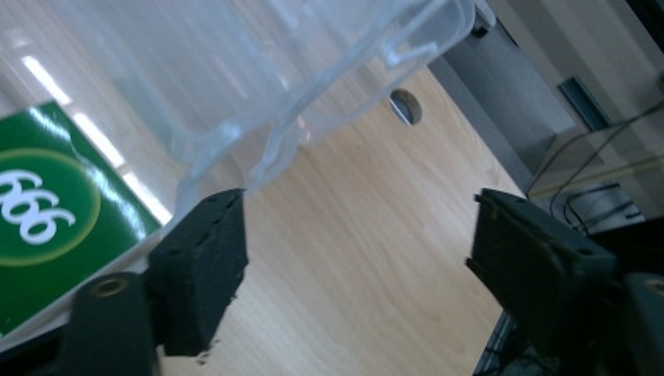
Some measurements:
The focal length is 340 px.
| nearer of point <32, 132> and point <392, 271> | point <32, 132> |
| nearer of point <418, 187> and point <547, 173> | point <418, 187> |
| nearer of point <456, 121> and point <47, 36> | point <47, 36> |
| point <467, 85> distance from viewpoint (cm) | 152.1 |
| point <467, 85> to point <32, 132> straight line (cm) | 161.3 |
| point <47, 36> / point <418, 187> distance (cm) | 35.3 |
